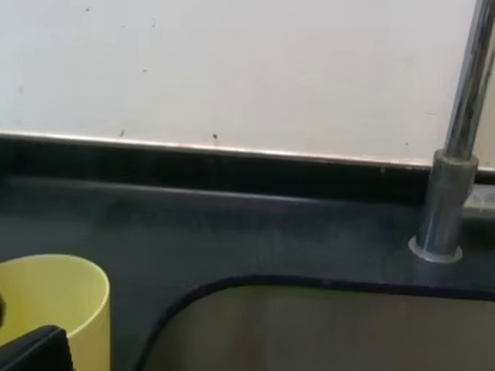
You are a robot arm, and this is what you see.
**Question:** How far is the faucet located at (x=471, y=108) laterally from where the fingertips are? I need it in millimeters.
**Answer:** Looks like 121 mm to the right.

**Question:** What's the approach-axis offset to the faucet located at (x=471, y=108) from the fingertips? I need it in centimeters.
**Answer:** 30.2 cm ahead.

